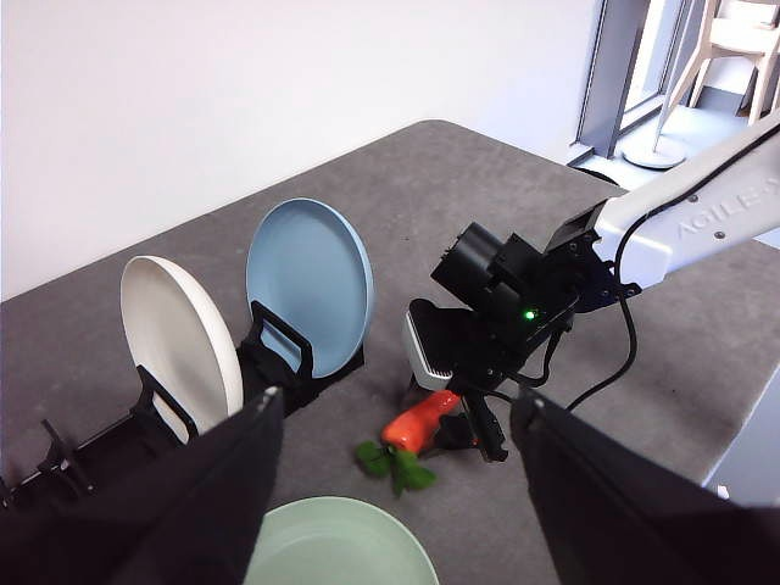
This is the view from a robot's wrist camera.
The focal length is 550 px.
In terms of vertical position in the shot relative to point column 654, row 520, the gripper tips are further up.
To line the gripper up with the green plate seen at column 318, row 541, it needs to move 7.2 centimeters left.
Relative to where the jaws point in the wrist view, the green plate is 31.3 centimeters down.
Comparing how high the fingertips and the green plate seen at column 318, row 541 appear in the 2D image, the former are higher.
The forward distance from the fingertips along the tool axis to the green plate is 27.6 centimeters.
